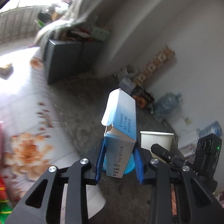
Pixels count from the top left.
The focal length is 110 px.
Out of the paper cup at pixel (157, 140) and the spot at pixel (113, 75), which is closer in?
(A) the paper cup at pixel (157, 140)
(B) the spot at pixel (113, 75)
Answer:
A
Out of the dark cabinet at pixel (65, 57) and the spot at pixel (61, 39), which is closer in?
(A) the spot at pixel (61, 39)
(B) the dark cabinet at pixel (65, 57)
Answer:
A
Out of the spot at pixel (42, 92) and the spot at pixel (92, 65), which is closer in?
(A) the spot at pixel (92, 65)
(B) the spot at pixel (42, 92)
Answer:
B
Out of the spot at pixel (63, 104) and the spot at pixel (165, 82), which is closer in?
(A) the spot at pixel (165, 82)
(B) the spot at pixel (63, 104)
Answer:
B
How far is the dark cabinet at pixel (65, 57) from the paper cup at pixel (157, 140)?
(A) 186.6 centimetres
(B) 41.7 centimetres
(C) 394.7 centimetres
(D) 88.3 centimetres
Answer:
D
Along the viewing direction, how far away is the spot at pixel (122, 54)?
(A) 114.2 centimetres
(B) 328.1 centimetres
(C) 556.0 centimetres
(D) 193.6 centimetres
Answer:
A
